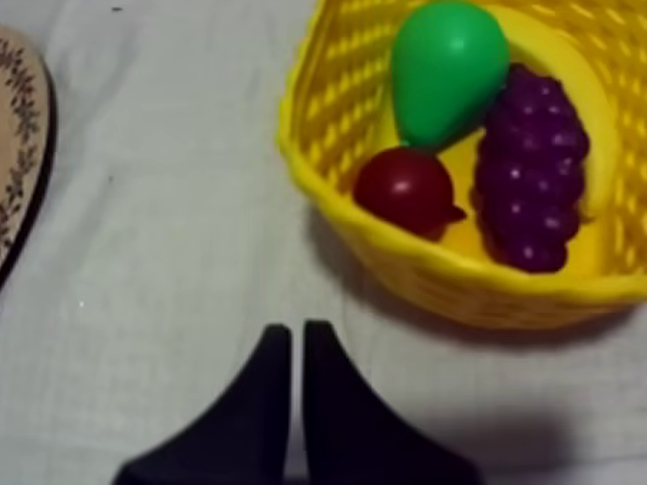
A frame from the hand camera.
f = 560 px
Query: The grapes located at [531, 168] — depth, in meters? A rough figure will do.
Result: I'd estimate 0.23 m.
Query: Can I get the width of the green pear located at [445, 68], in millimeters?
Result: Around 60 mm across.
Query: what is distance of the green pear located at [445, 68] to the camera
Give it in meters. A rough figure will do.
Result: It's roughly 0.26 m from the lens.
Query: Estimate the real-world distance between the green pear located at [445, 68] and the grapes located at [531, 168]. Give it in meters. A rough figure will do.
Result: Roughly 0.07 m in a straight line.
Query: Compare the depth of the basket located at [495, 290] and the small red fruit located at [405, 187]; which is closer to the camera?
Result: That's the basket.
